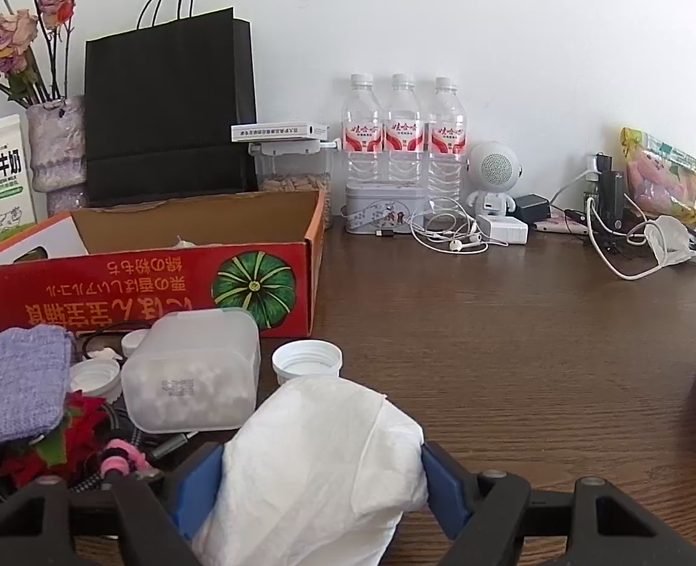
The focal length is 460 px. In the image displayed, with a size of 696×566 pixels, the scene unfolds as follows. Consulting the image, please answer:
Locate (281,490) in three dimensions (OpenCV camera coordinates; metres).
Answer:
(-0.018, 0.055, 0.112)

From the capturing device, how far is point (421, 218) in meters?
0.60

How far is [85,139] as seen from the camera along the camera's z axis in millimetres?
589

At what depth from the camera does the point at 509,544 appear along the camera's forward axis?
2.48 inches

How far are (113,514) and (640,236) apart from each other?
0.74 meters

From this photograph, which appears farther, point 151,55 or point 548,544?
point 151,55

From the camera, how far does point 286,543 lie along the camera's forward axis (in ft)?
0.34

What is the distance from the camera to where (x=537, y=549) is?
138 millimetres

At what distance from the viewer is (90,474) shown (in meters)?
0.16

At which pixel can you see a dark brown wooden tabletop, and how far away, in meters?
[474, 344], 0.315 meters

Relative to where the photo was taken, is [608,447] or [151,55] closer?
[608,447]

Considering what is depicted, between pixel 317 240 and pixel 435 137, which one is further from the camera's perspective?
pixel 435 137

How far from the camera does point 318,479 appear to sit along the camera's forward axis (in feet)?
0.38

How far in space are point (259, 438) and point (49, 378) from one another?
13.8cm

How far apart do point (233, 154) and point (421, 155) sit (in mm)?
269

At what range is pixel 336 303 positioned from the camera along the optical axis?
0.38 m

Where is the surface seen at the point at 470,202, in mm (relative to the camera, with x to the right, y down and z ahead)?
(191, -129, 687)

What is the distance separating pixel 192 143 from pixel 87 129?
0.18m
